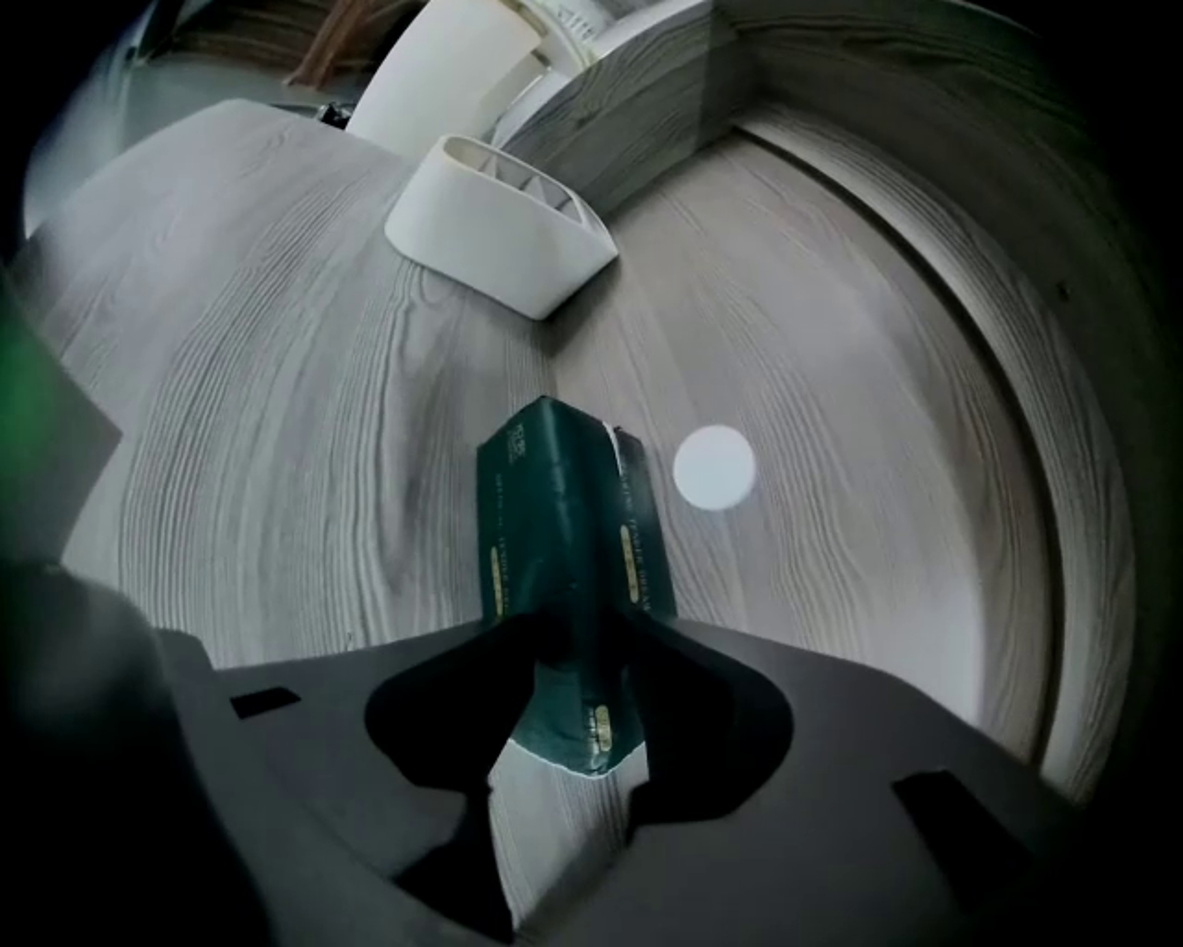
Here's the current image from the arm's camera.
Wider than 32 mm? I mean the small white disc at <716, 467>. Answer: Yep.
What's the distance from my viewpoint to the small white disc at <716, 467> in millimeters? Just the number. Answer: 148
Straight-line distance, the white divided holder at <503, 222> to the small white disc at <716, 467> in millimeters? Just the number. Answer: 225
